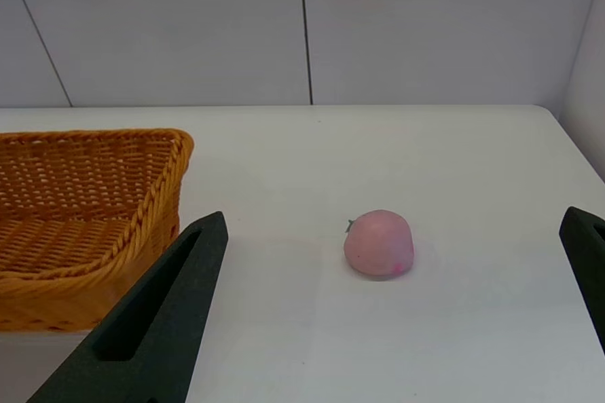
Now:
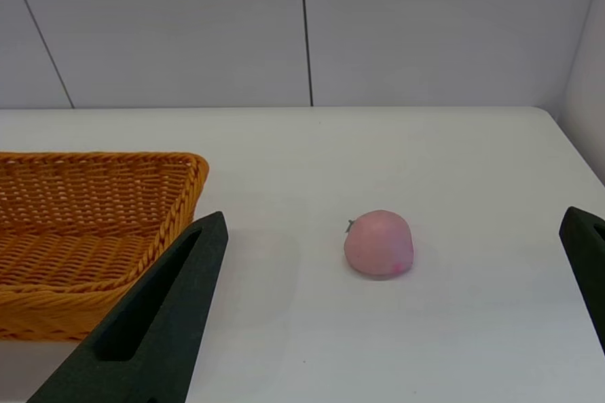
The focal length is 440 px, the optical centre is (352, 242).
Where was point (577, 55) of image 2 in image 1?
[577, 55]
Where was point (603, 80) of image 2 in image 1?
[603, 79]
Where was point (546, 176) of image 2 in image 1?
[546, 175]
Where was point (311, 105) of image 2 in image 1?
[310, 103]
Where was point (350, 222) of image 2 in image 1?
[350, 222]
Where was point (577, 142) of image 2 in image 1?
[577, 141]
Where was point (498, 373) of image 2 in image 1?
[499, 373]
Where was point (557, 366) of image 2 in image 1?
[557, 366]
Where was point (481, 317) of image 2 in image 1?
[482, 316]
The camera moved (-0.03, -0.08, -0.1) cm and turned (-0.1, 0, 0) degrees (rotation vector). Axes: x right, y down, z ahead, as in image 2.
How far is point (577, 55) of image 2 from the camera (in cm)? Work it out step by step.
In image 1: (577, 55)
Lens distortion: small
With the camera's turn undone = (577, 55) rotated by (0.1, 0, 0) degrees = (577, 54)
Disparity in y = 54 - 55 = -1 px, too small to triangulate
Estimated depth: about 65.4 cm
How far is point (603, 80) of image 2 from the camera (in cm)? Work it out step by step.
In image 1: (603, 79)
Lens distortion: small
With the camera's turn undone = (603, 79) rotated by (0.1, 0, 0) degrees = (603, 78)
Disparity in y = 78 - 80 = -2 px, too small to triangulate
Estimated depth: about 58.8 cm
